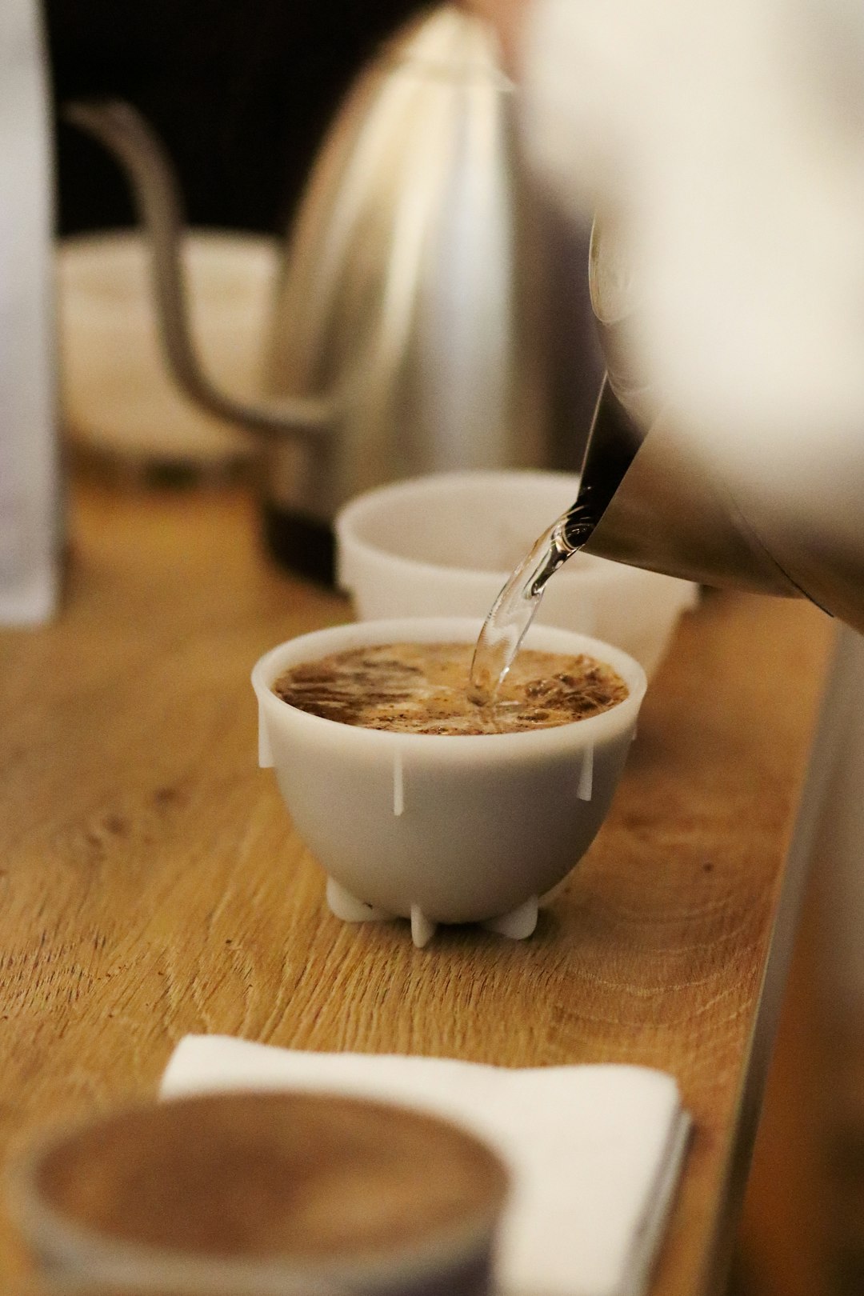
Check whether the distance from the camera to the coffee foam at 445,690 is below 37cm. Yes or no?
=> no
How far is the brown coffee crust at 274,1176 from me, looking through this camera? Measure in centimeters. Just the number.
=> 41
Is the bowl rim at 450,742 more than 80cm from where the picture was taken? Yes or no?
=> no
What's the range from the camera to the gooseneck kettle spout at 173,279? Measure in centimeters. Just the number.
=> 81
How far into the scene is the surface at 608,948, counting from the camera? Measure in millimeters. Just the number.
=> 577
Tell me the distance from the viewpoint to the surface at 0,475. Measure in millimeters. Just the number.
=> 801
